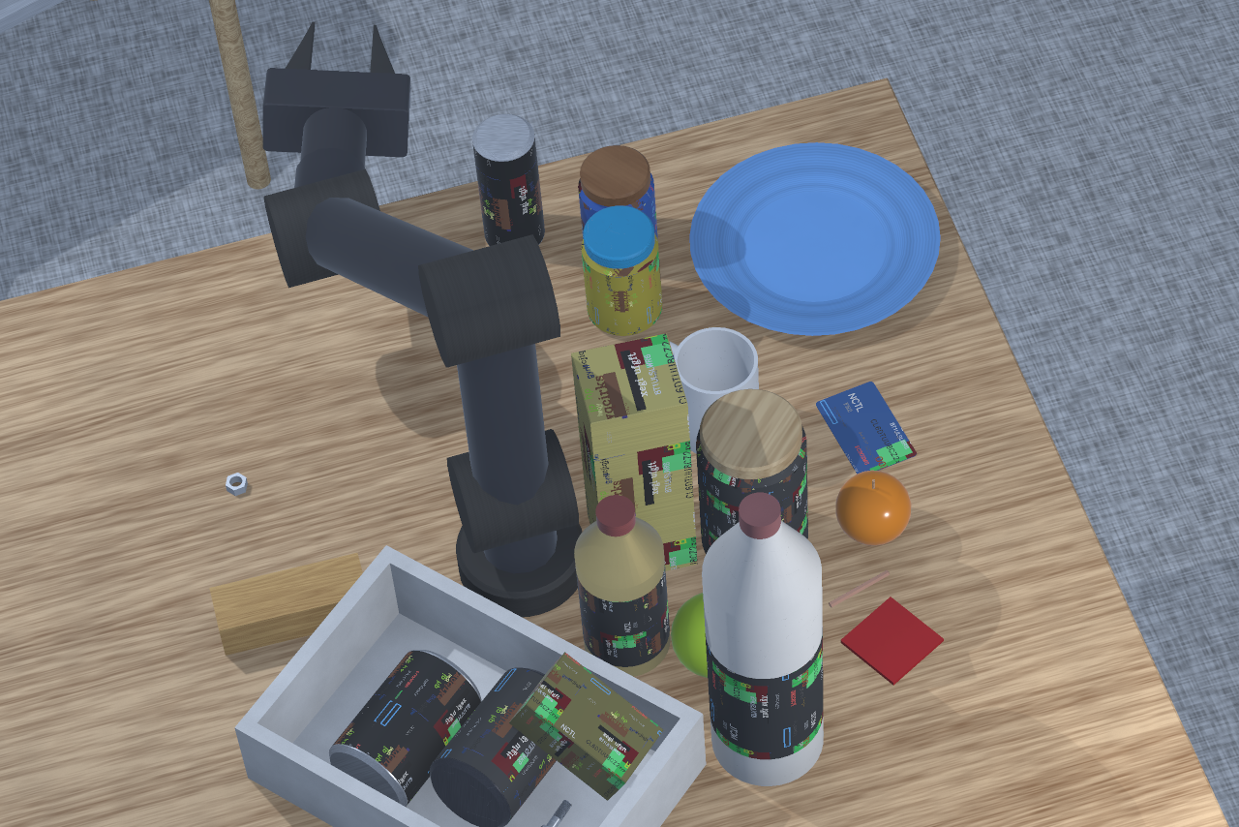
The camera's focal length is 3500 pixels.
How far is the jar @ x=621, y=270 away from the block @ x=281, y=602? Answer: 0.40 m.
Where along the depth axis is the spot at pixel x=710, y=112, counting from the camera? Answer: 4.09 m.
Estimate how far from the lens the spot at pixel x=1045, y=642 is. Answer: 2.79 m.
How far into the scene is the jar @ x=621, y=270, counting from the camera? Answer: 2.92 m.
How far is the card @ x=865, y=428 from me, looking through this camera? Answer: 2.92 m.
